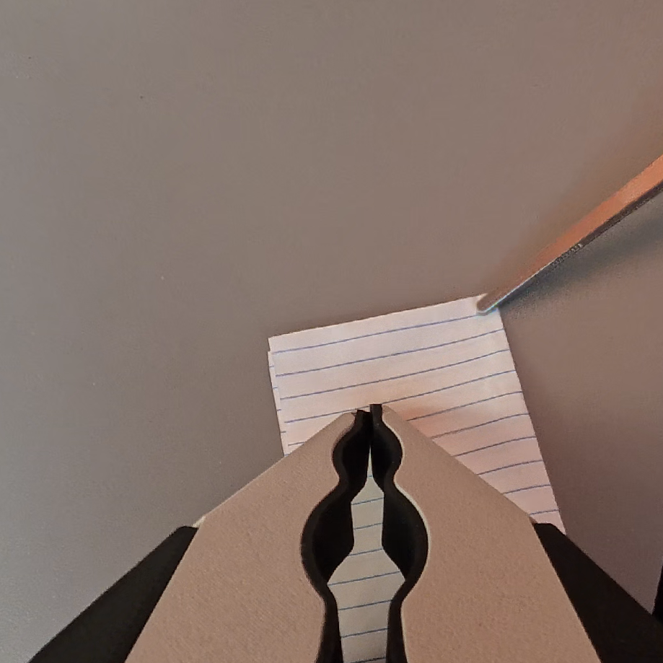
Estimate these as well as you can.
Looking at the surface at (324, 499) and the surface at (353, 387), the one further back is the surface at (353, 387).
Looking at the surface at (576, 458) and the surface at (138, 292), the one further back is the surface at (138, 292).
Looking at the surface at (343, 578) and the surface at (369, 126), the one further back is the surface at (369, 126).
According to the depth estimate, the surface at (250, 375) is 17 centimetres from the camera.
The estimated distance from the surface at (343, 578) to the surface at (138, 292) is 11 centimetres.
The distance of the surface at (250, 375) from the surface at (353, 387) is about 3 centimetres.
